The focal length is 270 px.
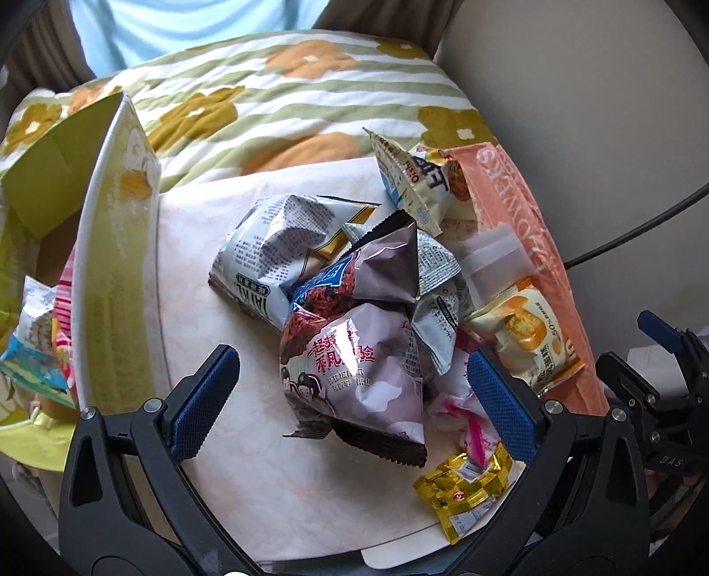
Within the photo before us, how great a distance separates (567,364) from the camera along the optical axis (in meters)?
0.192

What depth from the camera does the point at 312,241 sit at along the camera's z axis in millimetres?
192

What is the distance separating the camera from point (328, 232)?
195 millimetres

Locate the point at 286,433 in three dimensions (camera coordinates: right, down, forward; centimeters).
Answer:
(-5.8, 13.9, 19.9)

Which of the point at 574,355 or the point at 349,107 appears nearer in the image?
the point at 574,355

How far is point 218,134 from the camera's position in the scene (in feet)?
1.699

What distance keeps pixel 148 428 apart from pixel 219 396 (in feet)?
0.117

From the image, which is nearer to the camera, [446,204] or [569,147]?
[446,204]

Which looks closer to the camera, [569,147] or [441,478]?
[441,478]

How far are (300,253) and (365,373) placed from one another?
4.31 inches

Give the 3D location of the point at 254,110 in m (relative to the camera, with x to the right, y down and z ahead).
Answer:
(-0.249, -0.405, 0.566)

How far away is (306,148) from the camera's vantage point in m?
0.530

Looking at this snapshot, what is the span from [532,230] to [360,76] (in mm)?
733

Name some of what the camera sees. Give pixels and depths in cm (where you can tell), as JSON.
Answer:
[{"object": "purple-grey snack bag", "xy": [354, 363], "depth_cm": 10.4}, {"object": "newspaper-print bag", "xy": [270, 251], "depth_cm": 17.5}, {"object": "small white table", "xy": [248, 443], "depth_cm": 18.9}, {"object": "green carton", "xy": [110, 248]}, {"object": "salmon-pink pouch", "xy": [531, 229], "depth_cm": 25.8}, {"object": "almond bag", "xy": [412, 177], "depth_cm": 22.8}]

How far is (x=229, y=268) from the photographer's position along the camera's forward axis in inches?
7.14

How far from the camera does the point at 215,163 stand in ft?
1.544

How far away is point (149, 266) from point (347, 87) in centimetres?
70.7

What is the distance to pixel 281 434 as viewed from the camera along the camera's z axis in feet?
0.649
